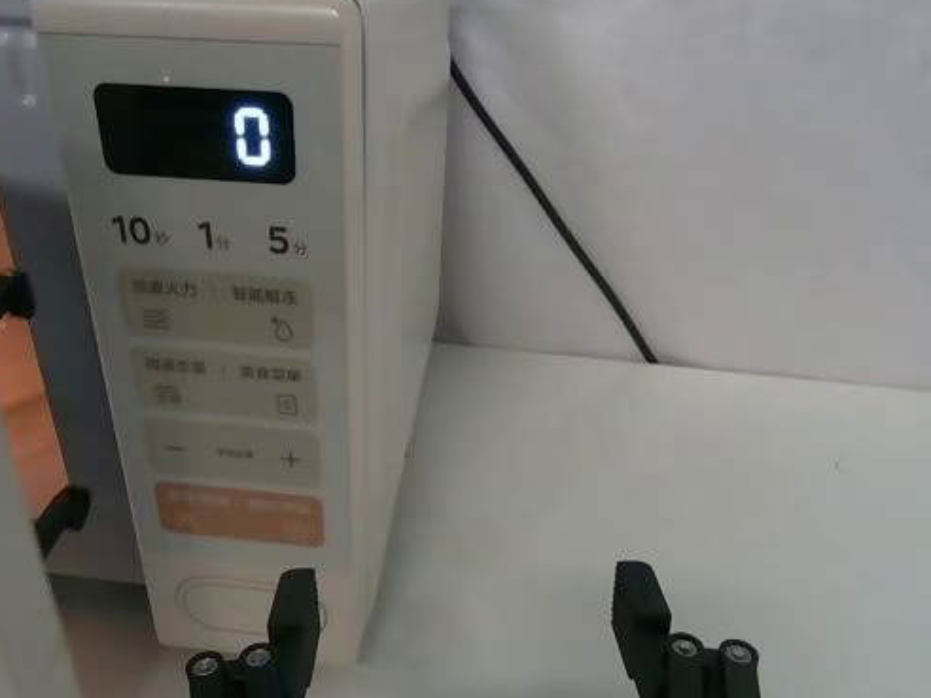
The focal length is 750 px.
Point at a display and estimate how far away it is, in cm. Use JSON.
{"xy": [180, 133], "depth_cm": 19.3}
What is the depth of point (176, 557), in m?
0.268
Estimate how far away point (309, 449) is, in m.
0.239
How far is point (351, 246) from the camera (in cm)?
20.5
